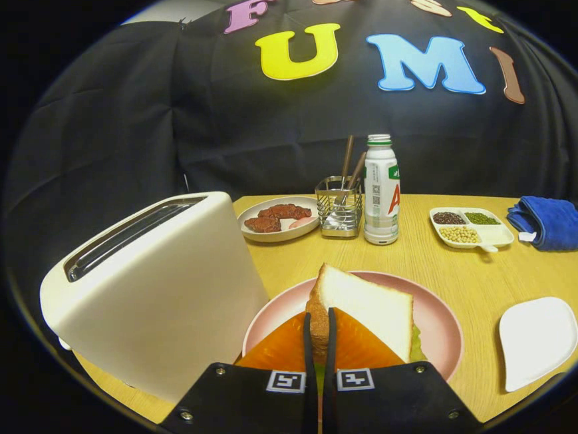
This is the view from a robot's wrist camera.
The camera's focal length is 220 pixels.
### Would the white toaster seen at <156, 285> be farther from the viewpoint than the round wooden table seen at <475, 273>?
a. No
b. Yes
a. No

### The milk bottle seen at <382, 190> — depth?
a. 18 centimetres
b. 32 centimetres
b. 32 centimetres

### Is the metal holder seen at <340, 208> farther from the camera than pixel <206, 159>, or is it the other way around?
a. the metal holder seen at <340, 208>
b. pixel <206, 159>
b. pixel <206, 159>

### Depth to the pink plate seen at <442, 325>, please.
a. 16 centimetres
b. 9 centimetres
a. 16 centimetres

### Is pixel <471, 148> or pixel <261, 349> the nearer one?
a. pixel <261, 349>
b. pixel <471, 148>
a. pixel <261, 349>

